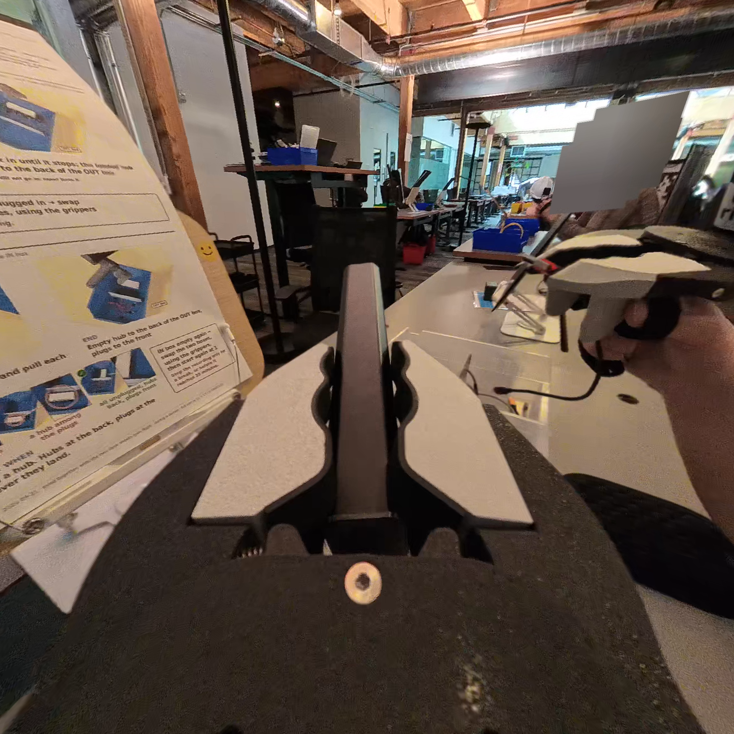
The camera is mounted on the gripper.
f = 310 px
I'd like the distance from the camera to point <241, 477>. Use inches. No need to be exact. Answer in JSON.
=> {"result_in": 3}
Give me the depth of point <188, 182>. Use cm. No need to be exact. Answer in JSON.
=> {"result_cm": 247}
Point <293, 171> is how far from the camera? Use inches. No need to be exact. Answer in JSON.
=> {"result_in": 86}
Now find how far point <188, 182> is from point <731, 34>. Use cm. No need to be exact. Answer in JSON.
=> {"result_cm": 656}
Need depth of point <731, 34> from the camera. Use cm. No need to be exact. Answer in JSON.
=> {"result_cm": 376}
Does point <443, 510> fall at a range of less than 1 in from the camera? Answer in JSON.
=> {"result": false}
